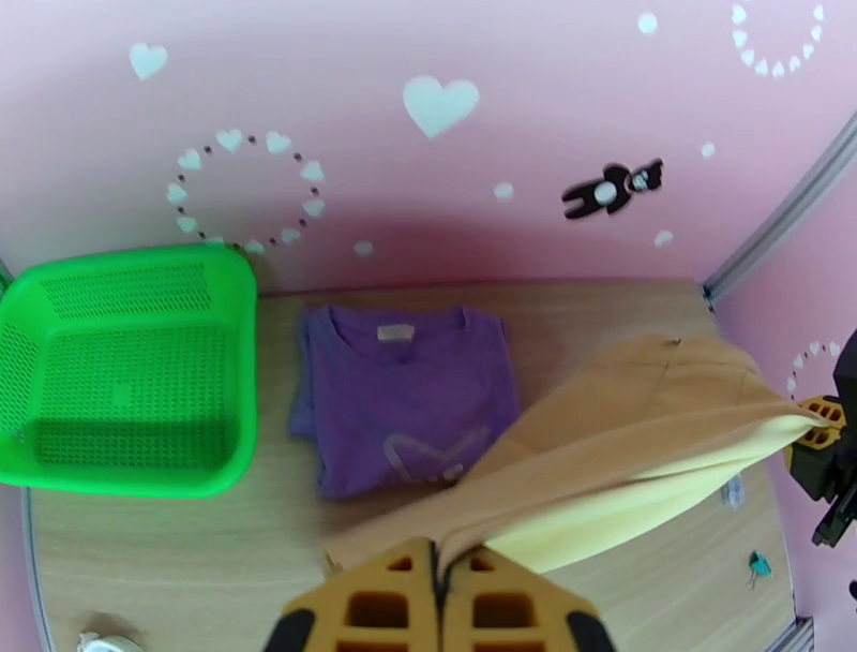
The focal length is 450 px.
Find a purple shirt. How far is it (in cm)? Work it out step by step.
Pixel: (406, 397)
Edges: (295, 401), (519, 403)
Apparent size = sqrt((519 - 295)^2 + (403 - 401)^2) = 224 px
Real size ≈ 25.4 cm
Depth = focal length * real size / apparent size = 450 * 25.4 / 224 = 51.0 cm
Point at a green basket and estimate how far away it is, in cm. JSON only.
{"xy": [129, 350], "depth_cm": 44.8}
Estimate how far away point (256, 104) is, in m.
0.32
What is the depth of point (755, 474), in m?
0.58
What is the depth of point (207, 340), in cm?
48.2
